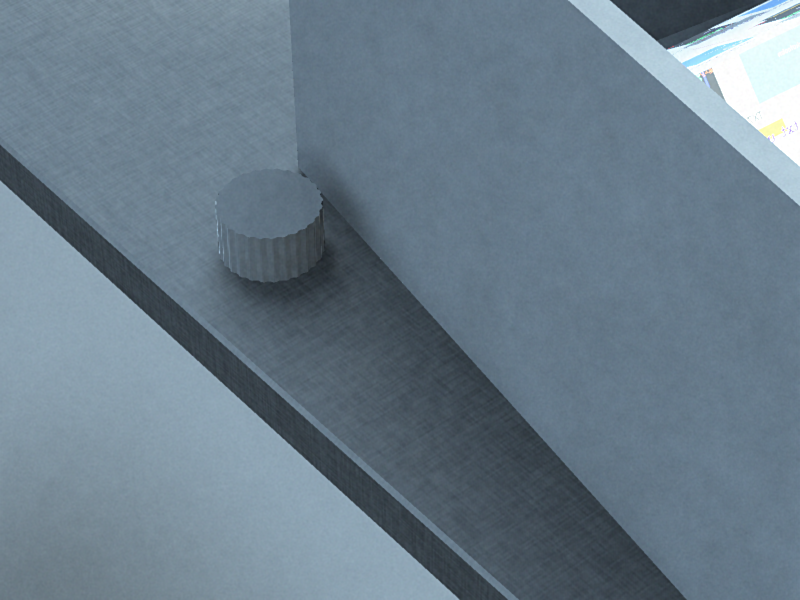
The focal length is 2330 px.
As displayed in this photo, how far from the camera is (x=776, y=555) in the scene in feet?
2.649

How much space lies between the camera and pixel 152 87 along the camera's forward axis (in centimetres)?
111.8

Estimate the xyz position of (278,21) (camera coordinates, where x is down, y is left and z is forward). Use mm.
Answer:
(-138, 60, 1155)

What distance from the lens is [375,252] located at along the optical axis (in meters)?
1.028

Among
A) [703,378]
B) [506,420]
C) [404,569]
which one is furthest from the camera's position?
[404,569]

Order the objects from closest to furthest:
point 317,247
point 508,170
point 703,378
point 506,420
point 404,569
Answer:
point 703,378 < point 508,170 < point 506,420 < point 317,247 < point 404,569

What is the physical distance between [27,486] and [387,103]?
0.957m

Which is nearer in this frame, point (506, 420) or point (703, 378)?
point (703, 378)

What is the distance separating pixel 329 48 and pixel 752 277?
0.294 metres

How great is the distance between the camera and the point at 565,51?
0.807 m

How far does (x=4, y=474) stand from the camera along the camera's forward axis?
1.850 metres

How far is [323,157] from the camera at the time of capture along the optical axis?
1.041m

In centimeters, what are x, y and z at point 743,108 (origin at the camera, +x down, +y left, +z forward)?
(-6.7, -12.0, 81.6)

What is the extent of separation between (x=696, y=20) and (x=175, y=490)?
0.817 meters

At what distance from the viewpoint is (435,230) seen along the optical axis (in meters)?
0.962

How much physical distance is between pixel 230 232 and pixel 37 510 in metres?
0.866

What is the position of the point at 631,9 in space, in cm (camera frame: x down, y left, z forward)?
(-13.9, -11.0, 111.2)

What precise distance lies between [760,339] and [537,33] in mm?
140

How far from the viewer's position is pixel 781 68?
0.821 m

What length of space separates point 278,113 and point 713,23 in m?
0.221

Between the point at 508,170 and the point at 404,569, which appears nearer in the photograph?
the point at 508,170

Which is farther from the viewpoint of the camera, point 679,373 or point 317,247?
point 317,247

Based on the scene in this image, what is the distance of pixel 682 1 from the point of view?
1.128 m
